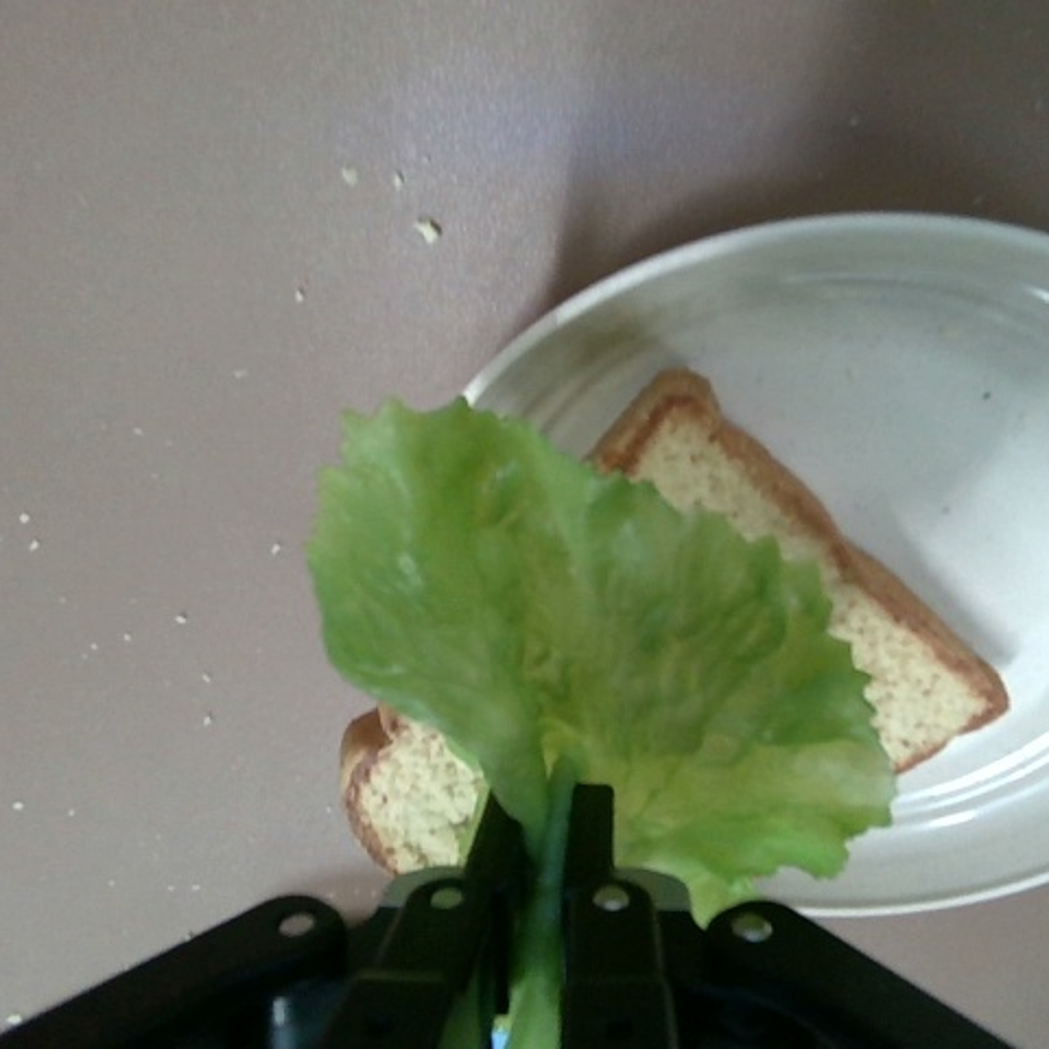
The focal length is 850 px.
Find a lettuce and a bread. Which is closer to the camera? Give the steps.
Lettuce: pixel (588, 632), depth ≈ 14.2 cm
Bread: pixel (409, 792), depth ≈ 20.4 cm
Depths: 14.2 < 20.4
Answer: lettuce
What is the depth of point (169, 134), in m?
0.171
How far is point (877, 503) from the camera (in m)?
0.192
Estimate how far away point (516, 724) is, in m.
0.141
